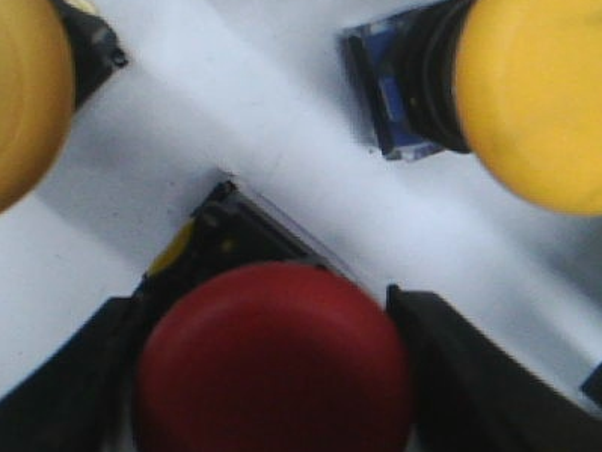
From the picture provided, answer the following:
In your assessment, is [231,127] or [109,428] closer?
[109,428]

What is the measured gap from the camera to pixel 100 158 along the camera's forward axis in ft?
0.532

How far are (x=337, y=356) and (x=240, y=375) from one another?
0.043 ft

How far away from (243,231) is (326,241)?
0.036 m

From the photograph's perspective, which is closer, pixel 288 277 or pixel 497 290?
pixel 288 277

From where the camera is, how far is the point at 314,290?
0.332 feet

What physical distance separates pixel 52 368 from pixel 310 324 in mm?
33

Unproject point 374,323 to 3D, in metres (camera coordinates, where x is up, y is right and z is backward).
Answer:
(-0.013, 0.010, -0.103)

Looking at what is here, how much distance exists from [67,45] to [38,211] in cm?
8.1

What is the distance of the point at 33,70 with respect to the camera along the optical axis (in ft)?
0.280

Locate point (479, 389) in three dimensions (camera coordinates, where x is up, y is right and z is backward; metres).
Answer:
(-0.019, 0.021, -0.090)

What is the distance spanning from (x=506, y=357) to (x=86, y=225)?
0.329ft

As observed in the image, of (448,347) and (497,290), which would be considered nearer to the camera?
(448,347)

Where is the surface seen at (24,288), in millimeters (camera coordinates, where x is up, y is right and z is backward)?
(-14, -62, -166)

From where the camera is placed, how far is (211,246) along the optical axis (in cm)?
14.1

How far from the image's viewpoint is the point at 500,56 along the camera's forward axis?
0.313ft

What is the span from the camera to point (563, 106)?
0.098 m

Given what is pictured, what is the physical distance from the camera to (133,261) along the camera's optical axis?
16.8 cm

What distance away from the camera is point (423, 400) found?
10.7 centimetres

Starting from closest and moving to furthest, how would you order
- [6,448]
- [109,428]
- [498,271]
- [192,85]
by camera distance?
1. [6,448]
2. [109,428]
3. [192,85]
4. [498,271]

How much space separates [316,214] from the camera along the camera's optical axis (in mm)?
173

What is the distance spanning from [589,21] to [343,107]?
7.8 cm

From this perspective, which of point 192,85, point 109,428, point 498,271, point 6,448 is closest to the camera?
point 6,448
